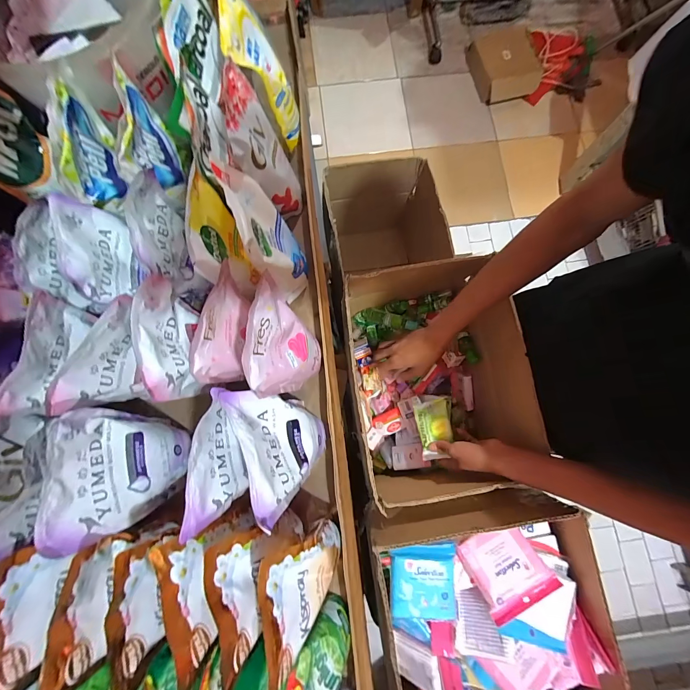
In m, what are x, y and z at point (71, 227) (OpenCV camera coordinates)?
(-0.312, -0.134, 0.357)

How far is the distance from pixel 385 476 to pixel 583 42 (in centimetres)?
216.1

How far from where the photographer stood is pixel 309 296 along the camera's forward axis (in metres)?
0.51

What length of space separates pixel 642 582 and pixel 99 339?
1.76 m

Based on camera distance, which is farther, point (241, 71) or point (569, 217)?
point (241, 71)

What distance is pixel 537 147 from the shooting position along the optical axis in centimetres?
148.4

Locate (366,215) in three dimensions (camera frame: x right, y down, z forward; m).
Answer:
(0.069, -0.417, 1.008)

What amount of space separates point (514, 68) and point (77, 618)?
2.18 metres

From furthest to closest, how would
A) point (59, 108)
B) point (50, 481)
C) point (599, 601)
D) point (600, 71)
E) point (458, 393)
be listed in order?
point (600, 71) > point (458, 393) > point (599, 601) > point (59, 108) > point (50, 481)

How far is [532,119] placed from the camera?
1459 millimetres

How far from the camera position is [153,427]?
415mm

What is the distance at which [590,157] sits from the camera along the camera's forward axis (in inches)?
49.01

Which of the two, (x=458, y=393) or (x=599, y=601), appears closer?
(x=599, y=601)

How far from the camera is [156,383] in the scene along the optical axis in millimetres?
317

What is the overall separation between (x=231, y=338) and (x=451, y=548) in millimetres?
442

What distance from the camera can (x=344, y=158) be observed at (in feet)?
4.57

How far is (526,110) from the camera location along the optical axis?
146.3 cm

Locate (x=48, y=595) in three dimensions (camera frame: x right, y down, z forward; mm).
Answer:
(-293, 248, 311)

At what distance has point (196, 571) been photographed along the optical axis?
0.30m

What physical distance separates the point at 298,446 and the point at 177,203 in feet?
1.22

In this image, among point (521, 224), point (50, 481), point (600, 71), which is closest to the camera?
point (50, 481)

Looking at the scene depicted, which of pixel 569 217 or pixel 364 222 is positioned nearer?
pixel 569 217

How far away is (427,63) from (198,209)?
5.845 feet
